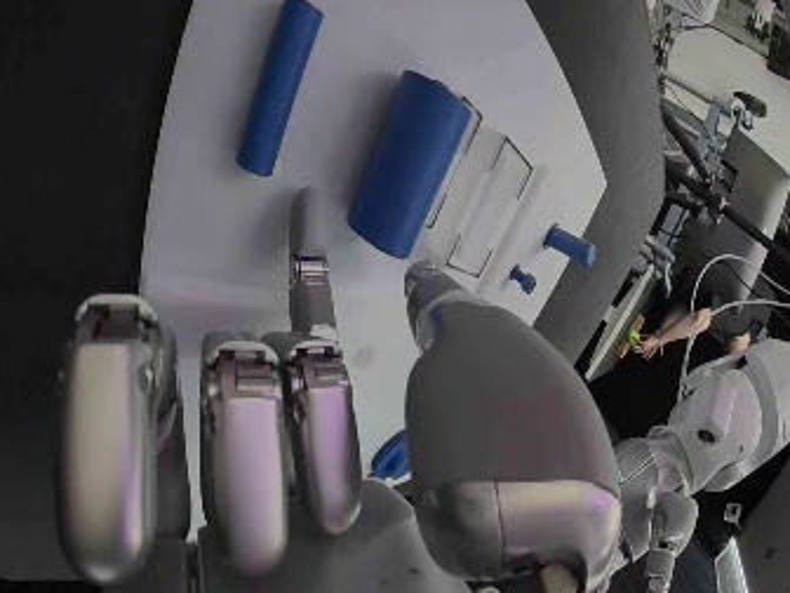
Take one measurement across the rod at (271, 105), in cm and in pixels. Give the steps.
Actual span ≈ 5.0 cm
Endpoints: (249, 173), (305, 1)
Apparent span = √((305 - 249)² + (173 - 1)²) = 181 px
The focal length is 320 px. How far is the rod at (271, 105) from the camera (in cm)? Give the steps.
Distance = focal length × actual span / apparent span = 320 × 5.0 / 181 = 8.8 cm
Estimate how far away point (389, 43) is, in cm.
11.6
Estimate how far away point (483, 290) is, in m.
0.238
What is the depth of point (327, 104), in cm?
11.7
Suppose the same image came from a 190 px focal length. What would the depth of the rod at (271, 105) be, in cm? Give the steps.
Distance = focal length × actual span / apparent span = 190 × 5.0 / 181 = 5.2 cm
